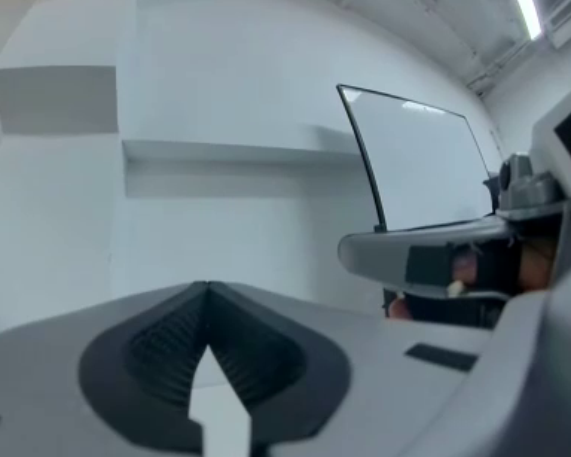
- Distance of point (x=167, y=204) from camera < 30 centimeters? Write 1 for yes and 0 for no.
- 0
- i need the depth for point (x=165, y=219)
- Approximately 70.4 centimeters.
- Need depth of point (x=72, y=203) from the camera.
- Approximately 40.9 centimeters.
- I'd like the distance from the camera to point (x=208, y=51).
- Approximately 73.0 centimeters.
